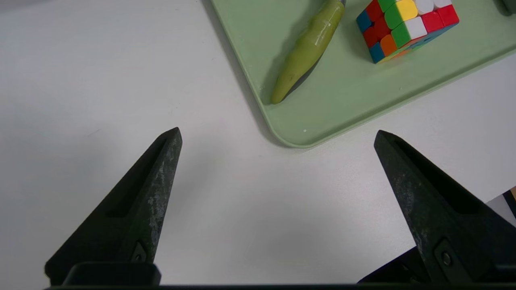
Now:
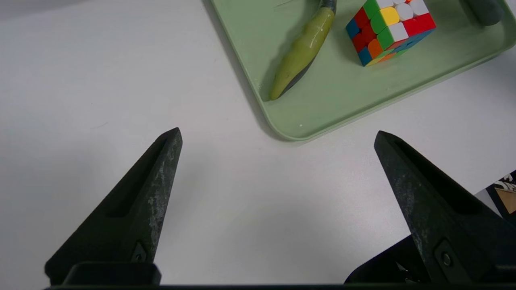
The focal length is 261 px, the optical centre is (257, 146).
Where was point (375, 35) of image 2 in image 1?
[389, 31]
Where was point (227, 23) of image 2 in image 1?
[225, 17]
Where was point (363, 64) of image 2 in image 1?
[375, 61]
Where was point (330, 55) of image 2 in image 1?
[339, 51]
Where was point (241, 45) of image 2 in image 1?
[240, 42]
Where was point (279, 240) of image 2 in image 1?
[279, 252]
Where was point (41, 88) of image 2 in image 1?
[25, 93]
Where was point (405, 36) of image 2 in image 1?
[424, 32]
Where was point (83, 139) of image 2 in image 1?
[72, 148]
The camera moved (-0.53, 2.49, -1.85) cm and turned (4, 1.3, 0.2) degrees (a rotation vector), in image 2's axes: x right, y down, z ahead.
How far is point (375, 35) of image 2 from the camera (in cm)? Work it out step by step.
Same point in image 1: (389, 31)
Lens distortion: small
Corrected for the turn = (389, 31) rotated by (-4, -1.3, -0.2) degrees = (378, 53)
Shift in y = 53 - 35 = 18 px
Pixels from centre = 53 - 146 = -93 px
Depth = (focal length · move down - pixels from centre · move ahead) / shift = (261 · 2.49 - (-93) · (-1.85)) / 18 = (649.89 - 172.05) / 18 = 477.84 / 18 = 26.5 cm
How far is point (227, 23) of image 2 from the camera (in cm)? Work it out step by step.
Same point in image 1: (225, 17)
Lens distortion: small
Corrected for the turn = (225, 17) rotated by (-4, -1.3, -0.2) degrees = (220, 39)
Shift in y = 39 - 23 = 16 px
Pixels from centre = 39 - 146 = -107 px
Depth = (focal length · move down - pixels from centre · move ahead) / shift = (261 · 2.49 - (-107) · (-1.85)) / 16 = (649.89 - 197.95) / 16 = 451.94 / 16 = 28.2 cm
